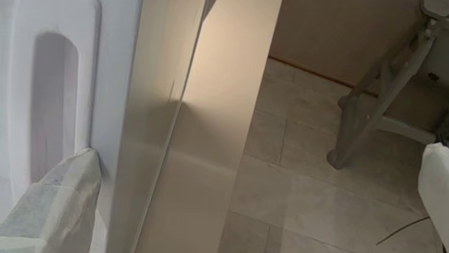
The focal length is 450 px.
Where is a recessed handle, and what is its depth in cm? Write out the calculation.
Position in the image: (51, 96)
Endpoints: (9, 90), (92, 96)
Span in pixels = √((92 − 9)² + (96 − 90)²) = 83 px
Physical span ≈ 2.4 cm
Depth = focal length × physical span ÷ span in pixels = 450 × 2.4 ÷ 83 = 13.0 cm
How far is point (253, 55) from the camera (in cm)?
71.7
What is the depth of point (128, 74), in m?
0.12
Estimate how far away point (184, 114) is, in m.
0.58
